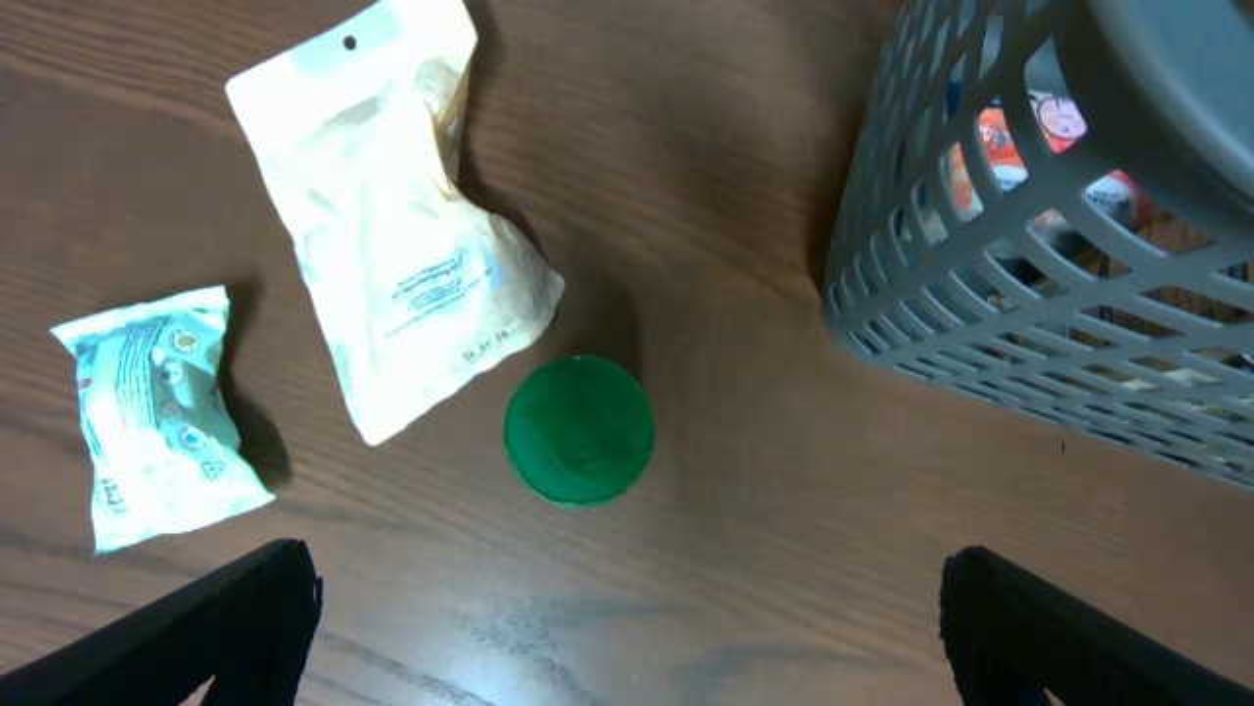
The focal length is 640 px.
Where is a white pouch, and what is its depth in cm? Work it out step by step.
Pixel: (177, 481)
Opposite edges: (134, 306), (186, 530)
Size in pixels = sqrt((186 - 134)^2 + (530 - 306)^2) = 230 px
Physical size ≈ 11.6 cm
Depth = focal length * physical size / size in pixels = 640 * 11.6 / 230 = 32.3 cm
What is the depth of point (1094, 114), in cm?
13.0
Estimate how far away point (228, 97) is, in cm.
37.9
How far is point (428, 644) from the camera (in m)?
0.327
